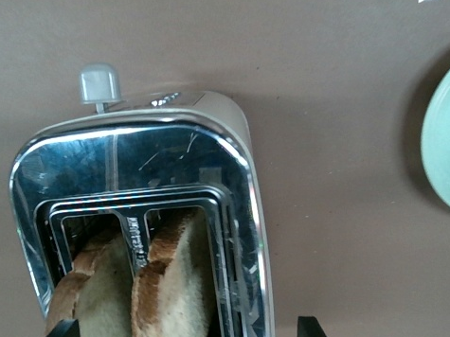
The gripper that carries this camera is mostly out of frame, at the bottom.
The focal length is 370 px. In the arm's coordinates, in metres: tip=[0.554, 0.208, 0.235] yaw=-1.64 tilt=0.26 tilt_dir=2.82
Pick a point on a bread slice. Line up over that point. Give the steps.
Bread slice: at (174, 306)
Where the gripper would land: (205, 242)
Offset right in the image ≈ -0.016 m
Offset up in the image ≈ -0.022 m
Image right, in the arm's axes = (cos(yaw), sin(yaw)) = (cos(-1.64), sin(-1.64)) = (-0.069, -0.998)
Image up, in the arm's axes = (-sin(yaw), cos(yaw)) = (0.998, -0.069)
Move = offset right × image right + offset up × image up = -0.016 × (-0.069, -0.998) + (-0.022) × (0.998, -0.069) = (-0.021, 0.017) m
New position = tip + move = (0.554, 0.208) + (-0.021, 0.017) = (0.533, 0.225) m
Distance to move = √((-0.021)² + 0.017²) = 0.027 m
Lined up already (within 0.02 m)? 0.027 ≥ 0.02, so no
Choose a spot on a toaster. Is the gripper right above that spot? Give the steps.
Toaster: at (153, 154)
Where the gripper would land: (205, 242)
Offset right in the image ≈ -0.026 m
Offset up in the image ≈ 0.063 m
Image right, in the arm's axes = (cos(yaw), sin(yaw)) = (cos(-1.64), sin(-1.64)) = (-0.069, -0.998)
Image up, in the arm's axes = (-sin(yaw), cos(yaw)) = (0.998, -0.069)
Move = offset right × image right + offset up × image up = -0.026 × (-0.069, -0.998) + 0.063 × (0.998, -0.069) = (0.065, 0.022) m
New position = tip + move = (0.554, 0.208) + (0.065, 0.022) = (0.619, 0.230) m
Distance to move = √(0.065² + 0.022²) = 0.069 m
Lined up (within 0.02 m)? 0.069 ≥ 0.02, so no
